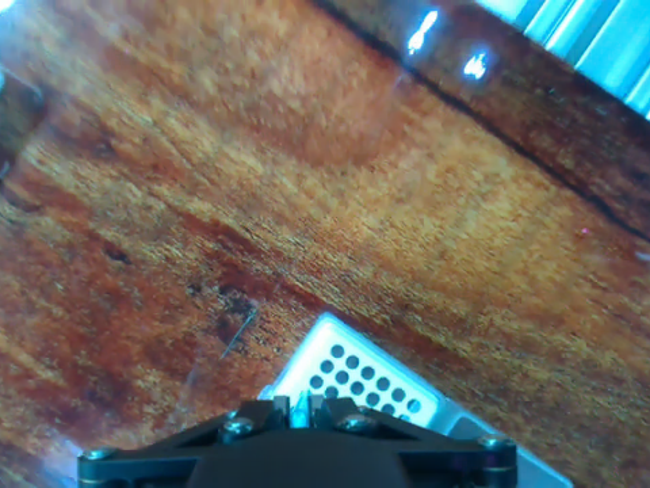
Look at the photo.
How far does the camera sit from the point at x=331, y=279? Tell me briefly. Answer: 0.42 m or so.
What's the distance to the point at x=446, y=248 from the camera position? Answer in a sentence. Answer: I'd estimate 0.42 m.
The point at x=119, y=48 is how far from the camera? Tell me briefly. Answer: Somewhere near 0.42 m.
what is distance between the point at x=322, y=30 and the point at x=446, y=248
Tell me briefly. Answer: 0.17 m or so.
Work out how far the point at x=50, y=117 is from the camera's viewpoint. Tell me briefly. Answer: 0.42 m or so.
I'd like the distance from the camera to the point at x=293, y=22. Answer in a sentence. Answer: It's 0.42 m away.
